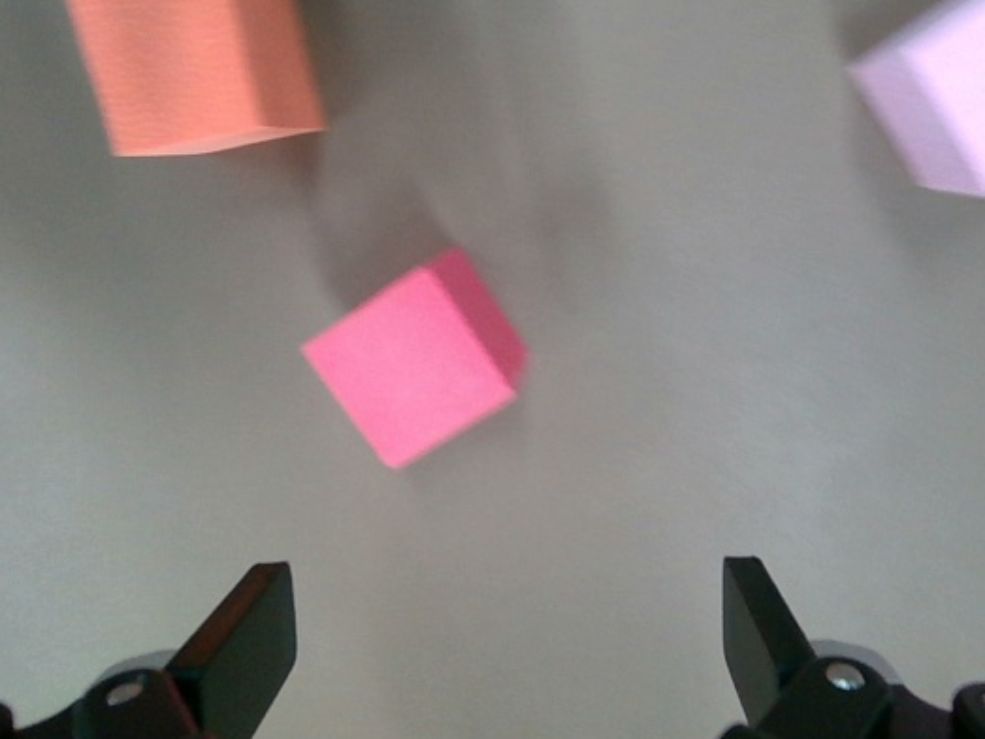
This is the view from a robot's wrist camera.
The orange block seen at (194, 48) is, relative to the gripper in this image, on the left.
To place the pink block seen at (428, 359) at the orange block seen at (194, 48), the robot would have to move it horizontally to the left in the image.
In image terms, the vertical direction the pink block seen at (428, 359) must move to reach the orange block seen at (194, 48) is up.
